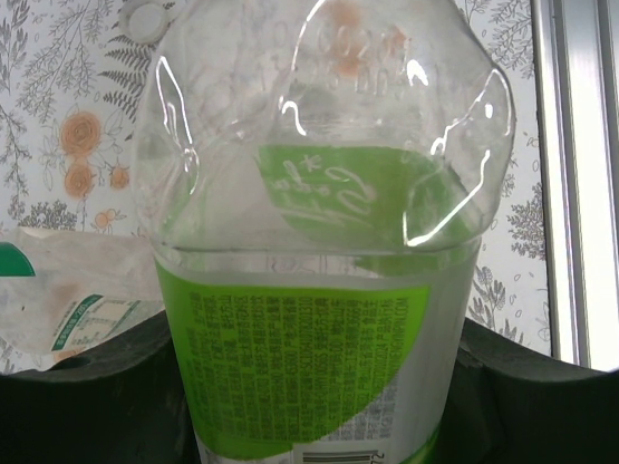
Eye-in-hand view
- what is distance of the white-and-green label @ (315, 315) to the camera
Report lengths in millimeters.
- 61 millimeters.
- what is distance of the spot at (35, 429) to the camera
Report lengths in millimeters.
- 47 millimeters.
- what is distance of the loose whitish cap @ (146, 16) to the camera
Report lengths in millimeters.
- 377 millimeters.
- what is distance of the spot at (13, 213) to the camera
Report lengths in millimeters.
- 385 millimeters.
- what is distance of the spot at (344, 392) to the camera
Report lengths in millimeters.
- 68 millimeters.
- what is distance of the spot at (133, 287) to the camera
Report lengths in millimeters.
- 261 millimeters.
